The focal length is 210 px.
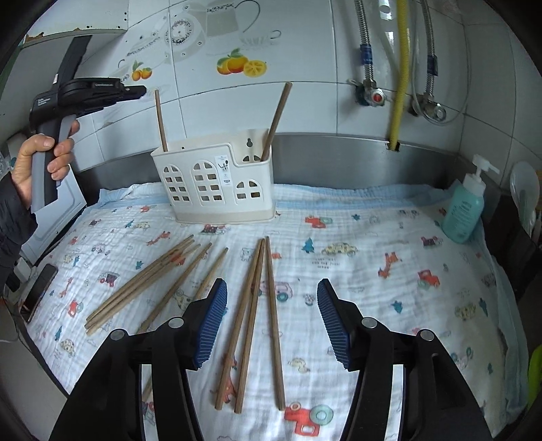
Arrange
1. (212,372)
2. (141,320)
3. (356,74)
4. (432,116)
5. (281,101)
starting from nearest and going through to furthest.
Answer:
(212,372), (281,101), (141,320), (432,116), (356,74)

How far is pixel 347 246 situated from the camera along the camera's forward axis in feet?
0.949

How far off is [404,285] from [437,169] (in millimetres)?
326

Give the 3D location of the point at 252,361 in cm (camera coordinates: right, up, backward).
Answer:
(-1.8, -13.1, -18.1)

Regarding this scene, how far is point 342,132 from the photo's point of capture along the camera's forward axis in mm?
376

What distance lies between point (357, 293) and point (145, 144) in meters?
0.564

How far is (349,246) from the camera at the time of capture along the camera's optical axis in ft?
0.946

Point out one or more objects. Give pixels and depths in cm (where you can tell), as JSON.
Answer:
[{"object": "white holder", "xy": [217, 183], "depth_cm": 30.8}, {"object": "cloth-covered counter", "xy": [373, 271], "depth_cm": 25.0}, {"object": "soap bottle", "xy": [465, 207]}]

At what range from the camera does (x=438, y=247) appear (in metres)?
0.263

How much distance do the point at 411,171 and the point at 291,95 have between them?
0.993 feet

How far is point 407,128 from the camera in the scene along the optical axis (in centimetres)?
33.3

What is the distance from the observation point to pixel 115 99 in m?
0.195

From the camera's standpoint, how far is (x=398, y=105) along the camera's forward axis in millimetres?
296

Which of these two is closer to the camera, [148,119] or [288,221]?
[288,221]

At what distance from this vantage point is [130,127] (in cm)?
40.6

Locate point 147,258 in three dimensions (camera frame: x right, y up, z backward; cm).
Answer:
(-20.6, -4.6, -30.4)

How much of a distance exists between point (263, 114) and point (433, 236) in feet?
1.306
